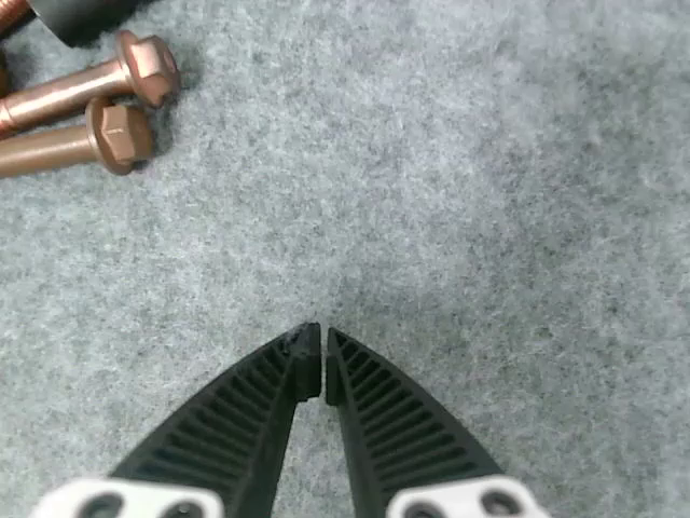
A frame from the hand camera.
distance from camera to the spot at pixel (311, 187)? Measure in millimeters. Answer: About 140mm from the camera.
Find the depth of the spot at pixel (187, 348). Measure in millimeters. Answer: Somewhere near 136mm.
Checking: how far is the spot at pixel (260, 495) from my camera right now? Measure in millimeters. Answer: Depth: 84mm.
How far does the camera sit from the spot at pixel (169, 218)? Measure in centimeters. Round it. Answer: Depth: 14cm.
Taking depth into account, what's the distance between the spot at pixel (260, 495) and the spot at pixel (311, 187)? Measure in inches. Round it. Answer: About 3in.
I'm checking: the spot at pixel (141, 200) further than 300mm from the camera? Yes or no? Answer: no
